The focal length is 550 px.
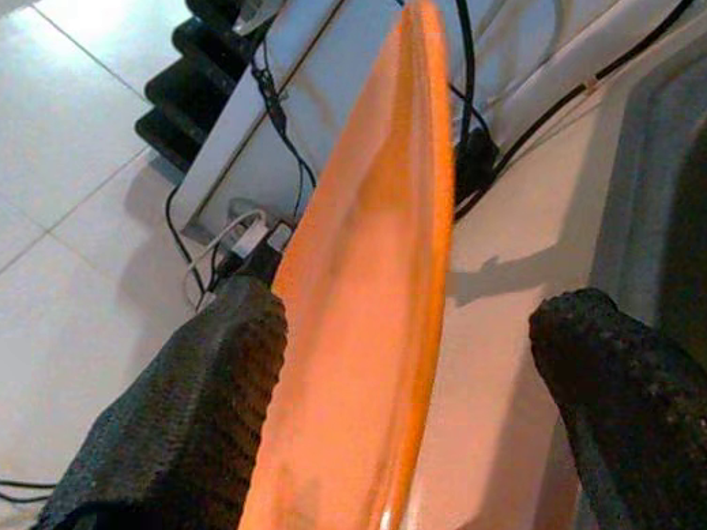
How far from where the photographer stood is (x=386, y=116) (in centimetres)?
18.4

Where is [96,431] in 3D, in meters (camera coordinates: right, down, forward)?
(-0.032, 0.020, 0.068)

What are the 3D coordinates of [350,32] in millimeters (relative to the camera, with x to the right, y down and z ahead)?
(-3, -210, 490)

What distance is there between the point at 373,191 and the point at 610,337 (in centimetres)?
11.9

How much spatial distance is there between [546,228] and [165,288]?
0.650m

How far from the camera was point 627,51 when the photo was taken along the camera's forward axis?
0.397 metres

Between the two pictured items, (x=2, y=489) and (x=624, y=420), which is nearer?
(x=624, y=420)

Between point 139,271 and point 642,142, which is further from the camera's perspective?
point 139,271

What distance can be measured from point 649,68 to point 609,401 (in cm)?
36.7

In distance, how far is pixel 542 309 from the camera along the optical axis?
9.9cm

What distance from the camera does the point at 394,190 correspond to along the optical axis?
17.0 centimetres

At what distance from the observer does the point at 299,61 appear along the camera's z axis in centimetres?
54.4

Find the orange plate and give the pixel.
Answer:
(352, 356)

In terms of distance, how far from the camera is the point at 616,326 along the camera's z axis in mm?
80

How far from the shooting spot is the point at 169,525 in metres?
0.060

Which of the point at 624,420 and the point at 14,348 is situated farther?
the point at 14,348

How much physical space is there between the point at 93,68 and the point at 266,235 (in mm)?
471

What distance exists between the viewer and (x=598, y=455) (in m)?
0.078
